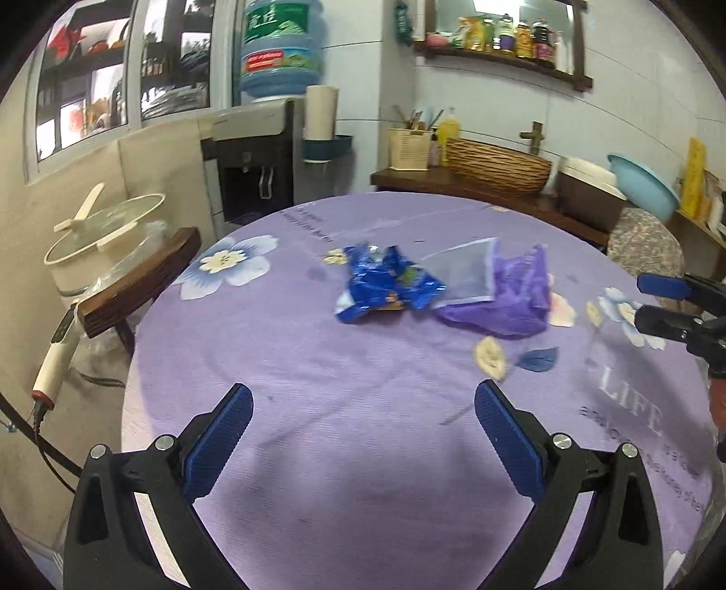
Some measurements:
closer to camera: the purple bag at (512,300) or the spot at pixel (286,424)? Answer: spot at pixel (286,424)
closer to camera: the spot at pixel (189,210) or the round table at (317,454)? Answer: round table at (317,454)
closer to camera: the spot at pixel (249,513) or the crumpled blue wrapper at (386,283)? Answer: spot at pixel (249,513)
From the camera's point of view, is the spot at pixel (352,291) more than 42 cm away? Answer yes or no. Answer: no
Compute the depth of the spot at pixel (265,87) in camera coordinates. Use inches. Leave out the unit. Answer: 24.2
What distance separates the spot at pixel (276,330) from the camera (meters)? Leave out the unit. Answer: 0.231
